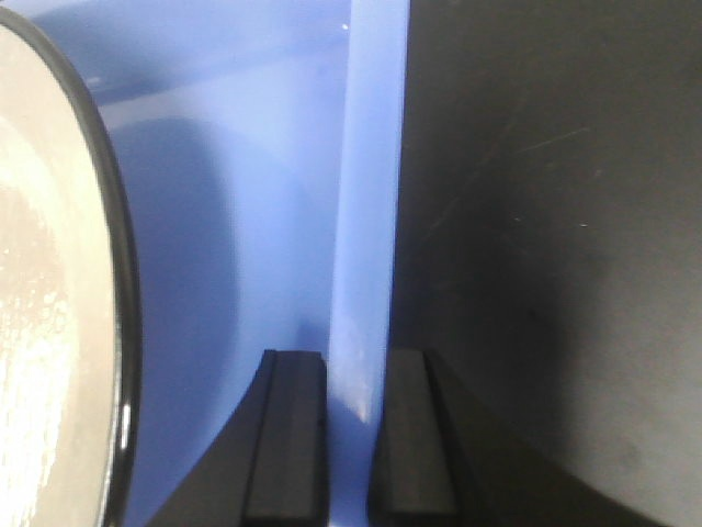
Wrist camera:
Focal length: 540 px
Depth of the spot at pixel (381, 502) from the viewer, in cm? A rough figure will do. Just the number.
8
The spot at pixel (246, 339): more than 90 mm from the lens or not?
yes
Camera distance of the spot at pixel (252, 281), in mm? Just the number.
190
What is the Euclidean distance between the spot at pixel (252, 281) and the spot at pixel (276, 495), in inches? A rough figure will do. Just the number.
5
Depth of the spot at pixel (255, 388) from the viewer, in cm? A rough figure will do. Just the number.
10
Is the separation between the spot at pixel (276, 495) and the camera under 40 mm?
no
